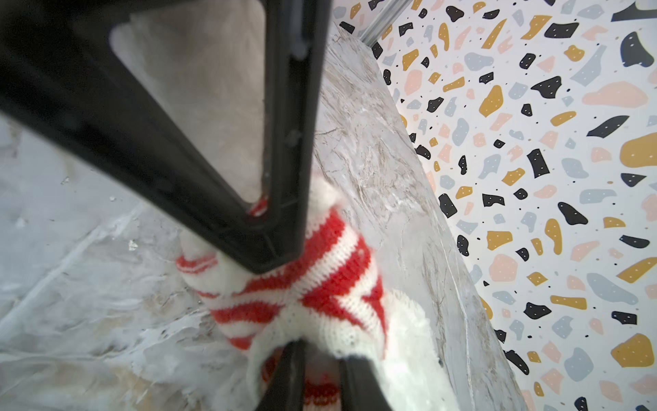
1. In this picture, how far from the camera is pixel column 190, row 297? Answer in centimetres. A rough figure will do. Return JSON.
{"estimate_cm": 17}
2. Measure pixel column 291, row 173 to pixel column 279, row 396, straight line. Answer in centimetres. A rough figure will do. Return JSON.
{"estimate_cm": 5}
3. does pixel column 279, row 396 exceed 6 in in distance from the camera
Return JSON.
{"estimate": false}
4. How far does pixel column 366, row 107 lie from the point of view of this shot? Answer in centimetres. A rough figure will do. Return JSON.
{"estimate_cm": 51}
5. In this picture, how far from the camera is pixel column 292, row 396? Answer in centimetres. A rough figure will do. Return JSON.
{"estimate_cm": 6}
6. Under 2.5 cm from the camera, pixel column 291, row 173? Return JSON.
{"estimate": false}
